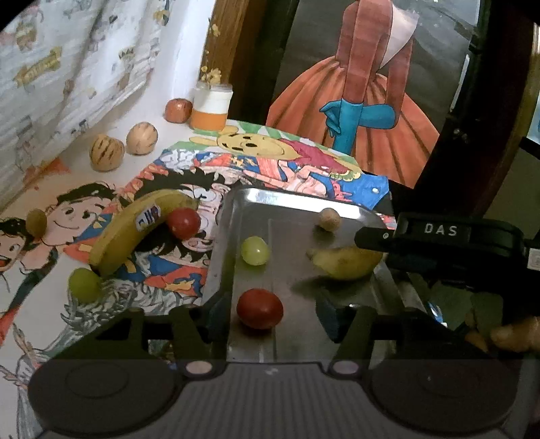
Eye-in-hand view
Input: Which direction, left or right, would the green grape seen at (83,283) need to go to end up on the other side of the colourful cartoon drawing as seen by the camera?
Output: Right
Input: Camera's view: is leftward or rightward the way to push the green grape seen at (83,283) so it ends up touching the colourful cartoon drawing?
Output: Rightward
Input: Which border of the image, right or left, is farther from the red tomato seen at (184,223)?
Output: Right
